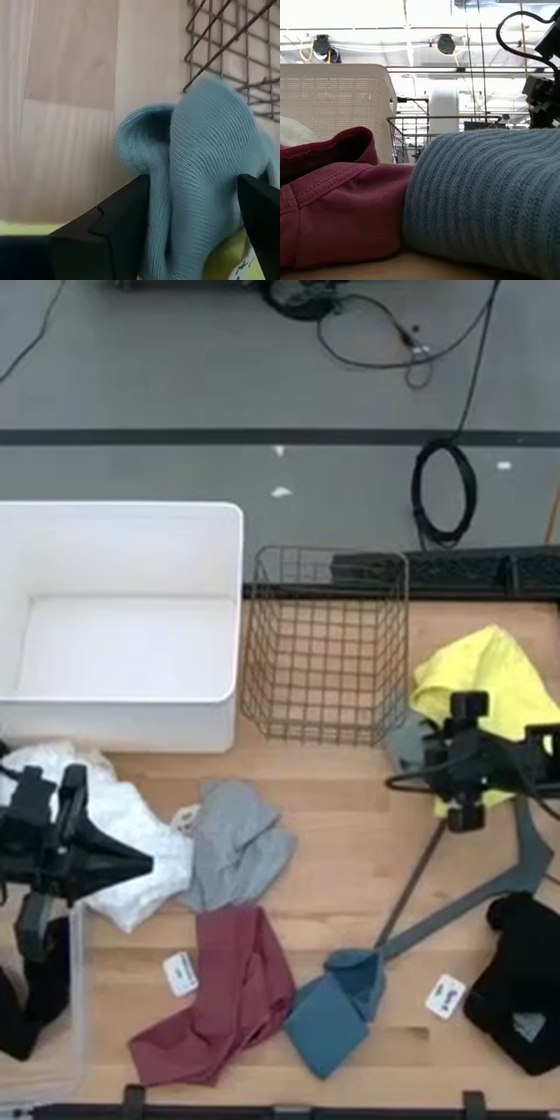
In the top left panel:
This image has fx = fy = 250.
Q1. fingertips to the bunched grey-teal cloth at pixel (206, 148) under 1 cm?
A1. no

